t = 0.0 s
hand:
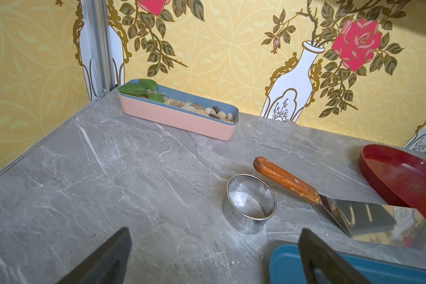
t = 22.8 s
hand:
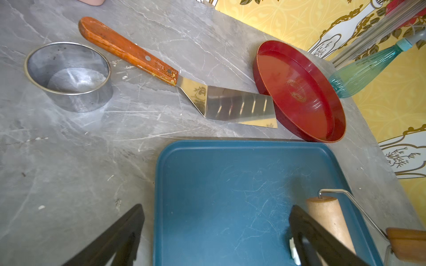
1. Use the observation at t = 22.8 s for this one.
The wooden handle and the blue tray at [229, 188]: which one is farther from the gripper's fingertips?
wooden handle
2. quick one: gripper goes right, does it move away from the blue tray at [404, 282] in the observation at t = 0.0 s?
No.
